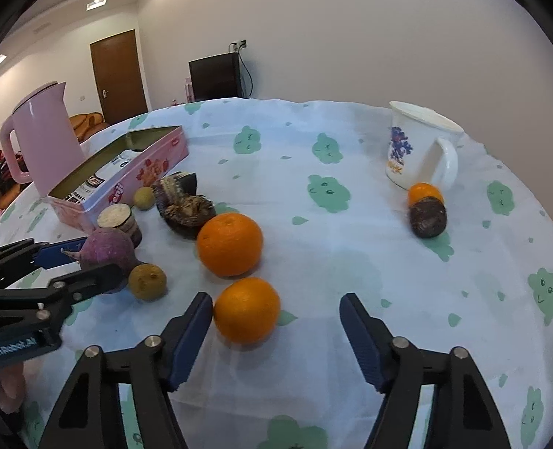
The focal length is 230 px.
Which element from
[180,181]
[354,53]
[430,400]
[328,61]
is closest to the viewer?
[430,400]

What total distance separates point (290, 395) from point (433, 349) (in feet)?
0.329

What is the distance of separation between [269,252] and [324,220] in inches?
2.46

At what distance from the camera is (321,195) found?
0.232 meters

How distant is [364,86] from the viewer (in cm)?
102.4

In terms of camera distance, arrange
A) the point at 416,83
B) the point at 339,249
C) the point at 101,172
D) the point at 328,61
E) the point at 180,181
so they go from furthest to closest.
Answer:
the point at 328,61, the point at 416,83, the point at 101,172, the point at 180,181, the point at 339,249

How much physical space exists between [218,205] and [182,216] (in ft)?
0.166

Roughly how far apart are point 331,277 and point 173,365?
0.124 meters

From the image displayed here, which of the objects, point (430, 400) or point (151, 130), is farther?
point (151, 130)

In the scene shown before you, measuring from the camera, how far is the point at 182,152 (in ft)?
1.020

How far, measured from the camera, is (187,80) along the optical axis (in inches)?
79.71

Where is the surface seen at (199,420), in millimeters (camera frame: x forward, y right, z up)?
(84, -43, -108)

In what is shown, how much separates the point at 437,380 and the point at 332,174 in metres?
0.244

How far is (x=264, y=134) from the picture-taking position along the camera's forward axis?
338 mm

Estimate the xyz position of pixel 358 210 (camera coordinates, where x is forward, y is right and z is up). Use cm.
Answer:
(21.4, 8.1, 1.5)

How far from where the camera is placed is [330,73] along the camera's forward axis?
3.642 feet

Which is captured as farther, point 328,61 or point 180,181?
point 328,61

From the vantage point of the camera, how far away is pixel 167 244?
0.612 feet

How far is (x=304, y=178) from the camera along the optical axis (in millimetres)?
259

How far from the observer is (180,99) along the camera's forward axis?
8.070 ft

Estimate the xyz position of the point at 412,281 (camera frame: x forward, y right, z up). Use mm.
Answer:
(150, 107, -44)

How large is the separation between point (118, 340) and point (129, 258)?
62 millimetres

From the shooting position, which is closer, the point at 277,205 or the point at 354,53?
the point at 277,205
